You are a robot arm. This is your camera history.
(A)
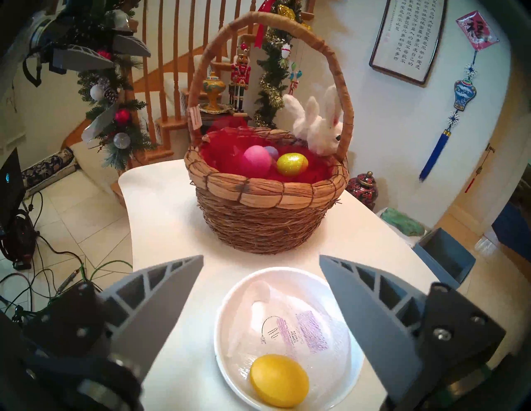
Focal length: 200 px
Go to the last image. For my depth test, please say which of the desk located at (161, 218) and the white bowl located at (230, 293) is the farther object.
the desk
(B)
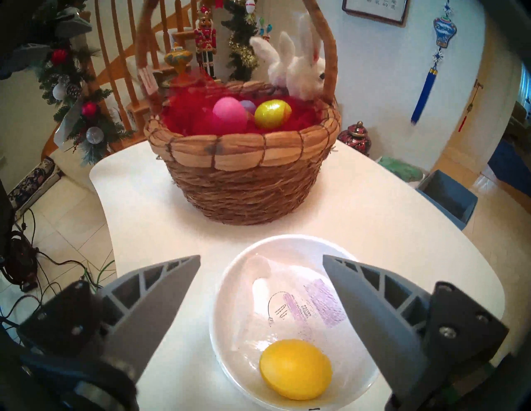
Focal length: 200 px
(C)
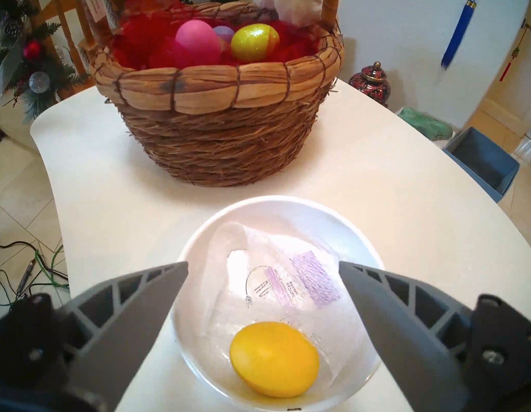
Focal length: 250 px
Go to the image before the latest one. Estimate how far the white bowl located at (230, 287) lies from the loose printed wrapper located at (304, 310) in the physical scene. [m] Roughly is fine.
roughly 0.07m
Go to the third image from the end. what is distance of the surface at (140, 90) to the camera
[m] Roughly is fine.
roughly 1.13m
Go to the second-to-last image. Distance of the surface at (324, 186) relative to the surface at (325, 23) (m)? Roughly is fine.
roughly 0.22m
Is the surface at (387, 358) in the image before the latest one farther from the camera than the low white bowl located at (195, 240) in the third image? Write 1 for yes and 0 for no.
0
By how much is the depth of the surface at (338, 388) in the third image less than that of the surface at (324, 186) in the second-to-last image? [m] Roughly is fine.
0.20m
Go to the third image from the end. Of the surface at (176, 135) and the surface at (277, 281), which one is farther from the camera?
the surface at (176, 135)
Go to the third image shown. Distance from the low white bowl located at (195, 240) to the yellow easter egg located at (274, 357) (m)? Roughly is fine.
roughly 0.09m
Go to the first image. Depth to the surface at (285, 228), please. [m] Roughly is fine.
roughly 0.26m
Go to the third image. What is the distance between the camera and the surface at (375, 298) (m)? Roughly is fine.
roughly 0.09m
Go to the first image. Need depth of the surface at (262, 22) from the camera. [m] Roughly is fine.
roughly 0.19m
